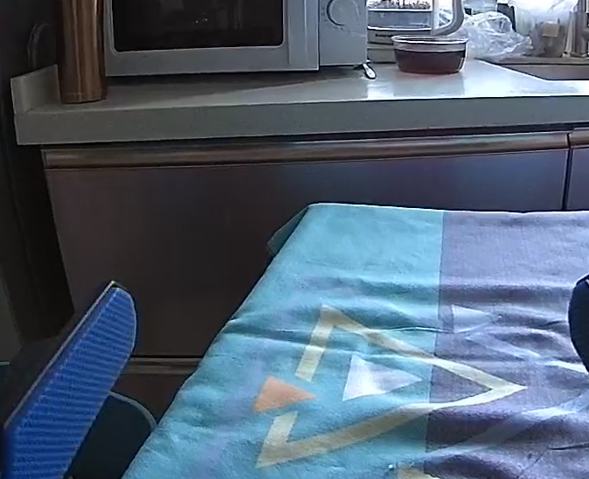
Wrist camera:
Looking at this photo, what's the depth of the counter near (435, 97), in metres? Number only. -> 0.643
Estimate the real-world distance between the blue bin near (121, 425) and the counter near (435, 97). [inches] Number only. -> 20.5
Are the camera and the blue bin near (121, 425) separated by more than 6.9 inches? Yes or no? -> Yes
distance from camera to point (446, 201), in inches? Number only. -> 27.4
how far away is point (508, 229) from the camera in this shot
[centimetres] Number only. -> 46.7
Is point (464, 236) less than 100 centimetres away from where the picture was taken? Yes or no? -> Yes
